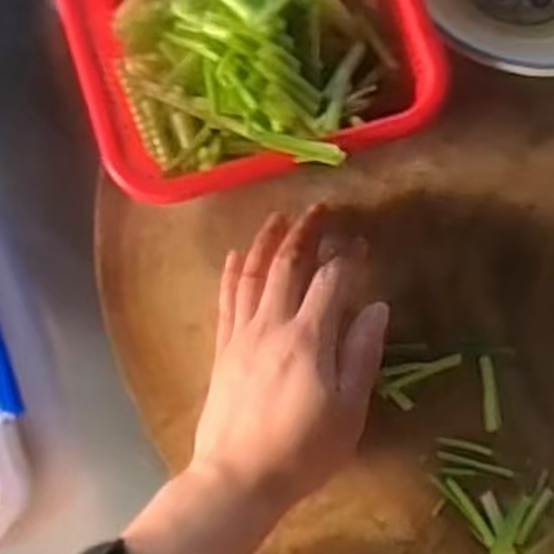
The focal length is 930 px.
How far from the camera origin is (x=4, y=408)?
1.652 ft

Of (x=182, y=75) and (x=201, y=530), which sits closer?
(x=201, y=530)

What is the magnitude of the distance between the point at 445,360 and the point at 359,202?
0.337 ft

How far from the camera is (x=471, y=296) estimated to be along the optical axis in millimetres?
516

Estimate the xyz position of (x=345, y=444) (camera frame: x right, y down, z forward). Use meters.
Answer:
(0.033, 0.080, 0.437)

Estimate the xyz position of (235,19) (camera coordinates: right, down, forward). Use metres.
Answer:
(-0.020, -0.127, 0.473)

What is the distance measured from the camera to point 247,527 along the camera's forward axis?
0.401m

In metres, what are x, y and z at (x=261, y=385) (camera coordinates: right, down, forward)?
(-0.007, 0.051, 0.432)

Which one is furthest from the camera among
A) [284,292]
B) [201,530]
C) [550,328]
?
[550,328]

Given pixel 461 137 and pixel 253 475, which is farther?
pixel 461 137

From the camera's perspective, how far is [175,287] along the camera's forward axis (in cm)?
52.1

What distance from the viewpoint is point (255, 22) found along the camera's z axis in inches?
18.61

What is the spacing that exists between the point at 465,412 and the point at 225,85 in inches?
8.36

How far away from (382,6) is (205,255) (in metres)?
0.166

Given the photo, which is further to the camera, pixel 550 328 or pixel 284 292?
pixel 550 328

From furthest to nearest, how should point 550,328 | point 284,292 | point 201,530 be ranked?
point 550,328 → point 284,292 → point 201,530

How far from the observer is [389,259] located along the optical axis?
526 millimetres

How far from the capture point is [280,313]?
0.458 m

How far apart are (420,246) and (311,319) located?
0.364 ft

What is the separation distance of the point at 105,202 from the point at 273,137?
0.351 ft

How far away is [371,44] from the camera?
1.669ft

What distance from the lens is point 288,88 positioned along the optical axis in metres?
0.475

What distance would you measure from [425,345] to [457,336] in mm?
19
